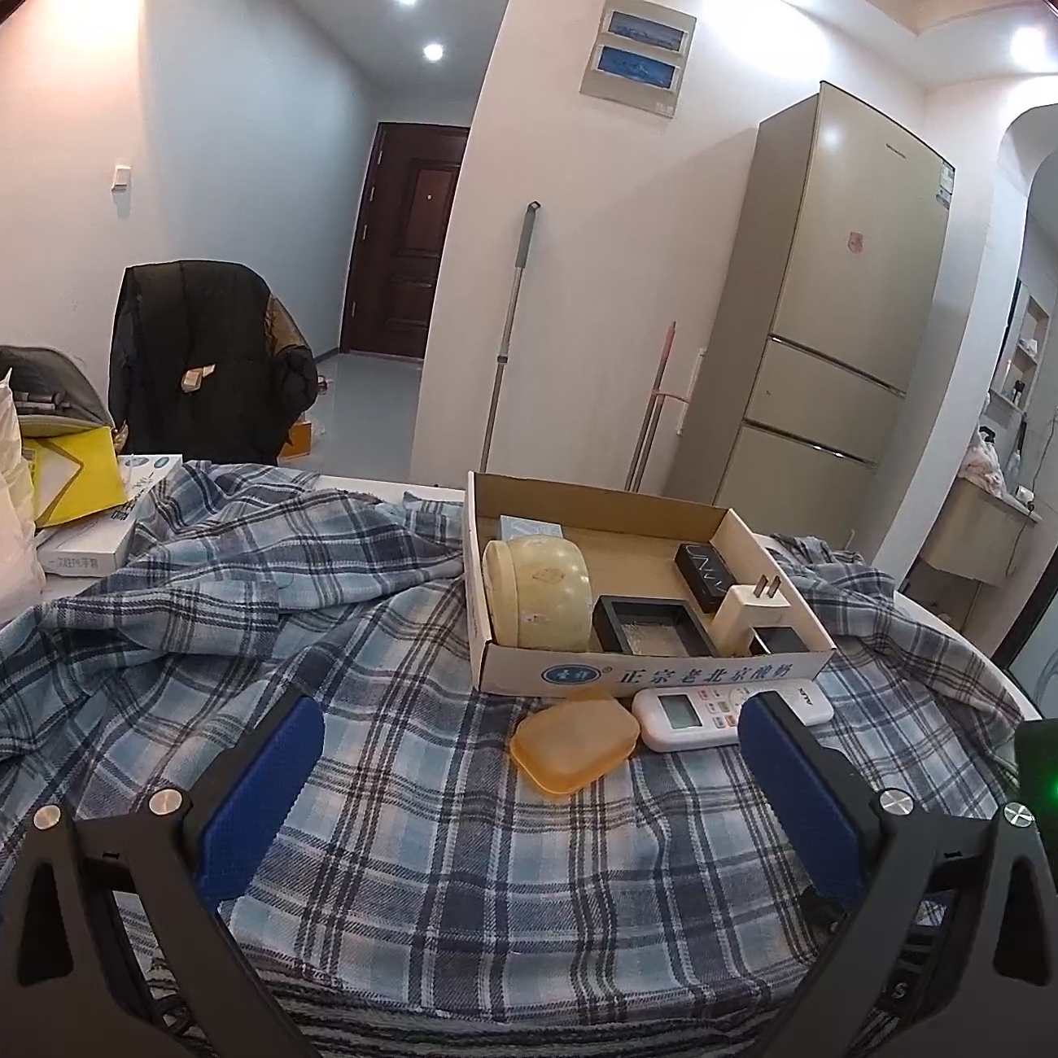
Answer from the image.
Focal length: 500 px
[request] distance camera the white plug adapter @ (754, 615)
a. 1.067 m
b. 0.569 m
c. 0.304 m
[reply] c
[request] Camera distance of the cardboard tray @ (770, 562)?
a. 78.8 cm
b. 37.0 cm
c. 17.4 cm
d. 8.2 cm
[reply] b
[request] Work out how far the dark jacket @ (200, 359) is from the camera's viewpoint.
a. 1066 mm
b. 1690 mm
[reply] a
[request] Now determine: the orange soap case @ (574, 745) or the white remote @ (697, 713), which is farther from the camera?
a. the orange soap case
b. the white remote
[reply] b
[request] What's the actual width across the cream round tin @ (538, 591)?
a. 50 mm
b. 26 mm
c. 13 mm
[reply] a
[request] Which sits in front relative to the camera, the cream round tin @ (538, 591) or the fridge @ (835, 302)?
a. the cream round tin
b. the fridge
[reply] a
